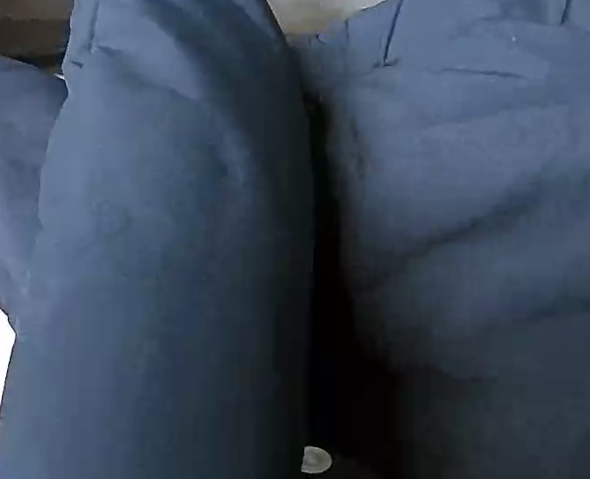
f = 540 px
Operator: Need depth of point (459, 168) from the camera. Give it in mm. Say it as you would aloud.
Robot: one hundred twenty millimetres
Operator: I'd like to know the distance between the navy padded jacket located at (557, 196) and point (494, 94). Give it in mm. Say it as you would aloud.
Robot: thirty-three millimetres
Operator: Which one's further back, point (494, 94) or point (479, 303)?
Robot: point (494, 94)
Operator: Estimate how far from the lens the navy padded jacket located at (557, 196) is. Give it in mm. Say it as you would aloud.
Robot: one hundred nineteen millimetres
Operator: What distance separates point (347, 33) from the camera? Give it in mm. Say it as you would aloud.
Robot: one hundred sixty-four millimetres
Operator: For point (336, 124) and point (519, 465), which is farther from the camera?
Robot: point (336, 124)
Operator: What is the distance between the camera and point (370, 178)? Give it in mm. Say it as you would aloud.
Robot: one hundred nineteen millimetres
